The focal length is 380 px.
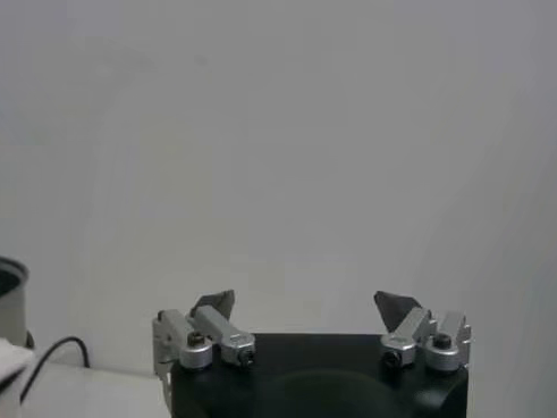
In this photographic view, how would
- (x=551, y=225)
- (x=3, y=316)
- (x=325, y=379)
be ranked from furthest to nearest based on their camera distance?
(x=551, y=225)
(x=3, y=316)
(x=325, y=379)

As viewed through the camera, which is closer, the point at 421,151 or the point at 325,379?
the point at 325,379

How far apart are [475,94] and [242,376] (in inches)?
16.68

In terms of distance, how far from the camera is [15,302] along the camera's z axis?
11.94 inches

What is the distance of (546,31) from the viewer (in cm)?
40.9

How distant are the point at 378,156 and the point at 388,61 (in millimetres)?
113

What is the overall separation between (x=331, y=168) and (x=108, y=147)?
32.7cm

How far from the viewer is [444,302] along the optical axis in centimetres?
46.0

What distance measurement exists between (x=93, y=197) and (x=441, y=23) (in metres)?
0.526

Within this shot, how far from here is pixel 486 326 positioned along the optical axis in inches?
17.77

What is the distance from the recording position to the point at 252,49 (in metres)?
0.495

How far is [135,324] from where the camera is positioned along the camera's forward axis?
0.574 metres

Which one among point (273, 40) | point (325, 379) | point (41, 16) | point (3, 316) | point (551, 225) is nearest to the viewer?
point (325, 379)

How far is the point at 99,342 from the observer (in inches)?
23.35

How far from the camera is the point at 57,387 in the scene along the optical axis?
0.539m

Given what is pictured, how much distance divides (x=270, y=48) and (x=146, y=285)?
1.240 ft

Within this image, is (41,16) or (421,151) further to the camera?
(41,16)

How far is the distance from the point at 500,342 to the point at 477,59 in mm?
339

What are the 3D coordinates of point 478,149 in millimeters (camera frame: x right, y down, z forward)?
(233, -69, 432)

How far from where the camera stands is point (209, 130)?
0.515 metres

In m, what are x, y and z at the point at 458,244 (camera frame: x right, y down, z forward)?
(0.219, 0.043, 0.448)

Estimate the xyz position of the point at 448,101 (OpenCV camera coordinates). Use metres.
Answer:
(0.200, -0.126, 0.435)

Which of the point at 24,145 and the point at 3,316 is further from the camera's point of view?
the point at 24,145
